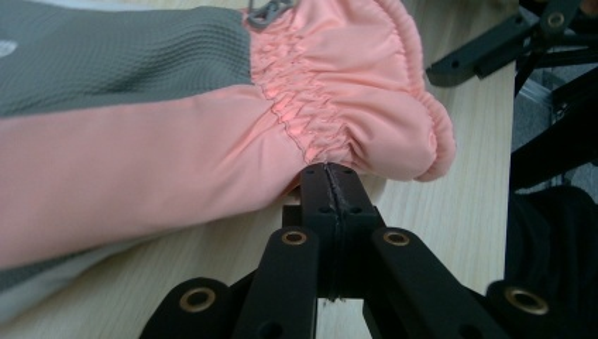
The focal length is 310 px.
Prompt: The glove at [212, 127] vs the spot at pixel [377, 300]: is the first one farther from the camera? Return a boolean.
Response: true

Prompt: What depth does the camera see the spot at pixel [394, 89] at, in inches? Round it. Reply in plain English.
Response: The z-distance from the camera to the spot at pixel [394, 89] is 4 in.

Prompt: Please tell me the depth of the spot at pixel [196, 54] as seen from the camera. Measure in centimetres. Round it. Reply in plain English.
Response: The camera is separated from the spot at pixel [196, 54] by 11 cm.

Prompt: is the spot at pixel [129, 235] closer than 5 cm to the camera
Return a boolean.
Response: false

